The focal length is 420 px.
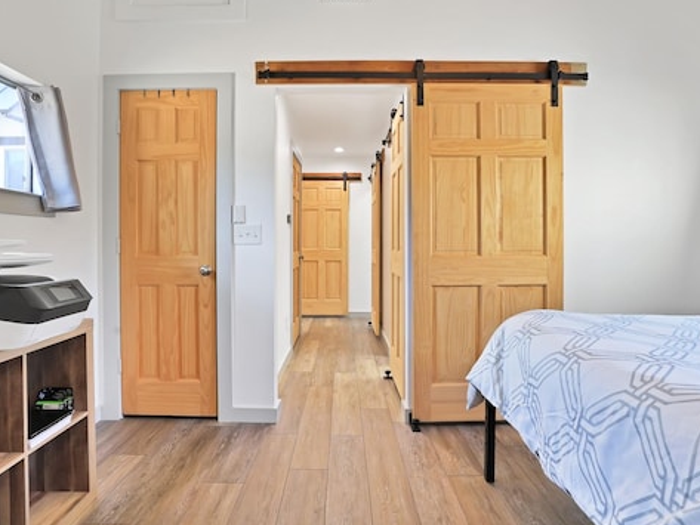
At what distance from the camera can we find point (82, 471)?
68.4 inches

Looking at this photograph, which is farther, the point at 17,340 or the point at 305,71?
the point at 305,71

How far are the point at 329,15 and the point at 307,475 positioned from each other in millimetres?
2532

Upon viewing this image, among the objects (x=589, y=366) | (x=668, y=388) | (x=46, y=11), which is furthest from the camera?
(x=46, y=11)

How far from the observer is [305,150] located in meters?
5.09

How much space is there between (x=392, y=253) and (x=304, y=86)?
1.47 metres

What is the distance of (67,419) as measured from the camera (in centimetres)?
163

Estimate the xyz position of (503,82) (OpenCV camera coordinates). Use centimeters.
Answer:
(91, -108, 252)

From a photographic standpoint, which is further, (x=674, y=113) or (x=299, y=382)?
(x=299, y=382)

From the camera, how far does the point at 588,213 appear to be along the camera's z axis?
8.54 feet

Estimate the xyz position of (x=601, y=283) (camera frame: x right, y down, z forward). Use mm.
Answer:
(1522, 122, 2614)

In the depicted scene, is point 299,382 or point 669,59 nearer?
point 669,59

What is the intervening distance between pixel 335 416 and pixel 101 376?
4.81 feet

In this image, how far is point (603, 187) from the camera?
102 inches

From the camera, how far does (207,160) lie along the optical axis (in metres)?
2.55

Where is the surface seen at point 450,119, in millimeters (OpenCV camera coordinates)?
(598, -859, 2517)

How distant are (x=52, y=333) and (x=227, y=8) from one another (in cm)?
211

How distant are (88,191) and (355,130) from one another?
2.58 metres

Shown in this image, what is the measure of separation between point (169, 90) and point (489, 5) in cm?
200

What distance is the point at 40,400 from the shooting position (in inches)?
65.8

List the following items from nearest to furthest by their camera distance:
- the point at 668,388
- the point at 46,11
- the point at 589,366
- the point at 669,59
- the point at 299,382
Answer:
the point at 668,388
the point at 589,366
the point at 46,11
the point at 669,59
the point at 299,382

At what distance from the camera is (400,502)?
1.78 metres

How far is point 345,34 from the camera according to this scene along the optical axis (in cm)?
252
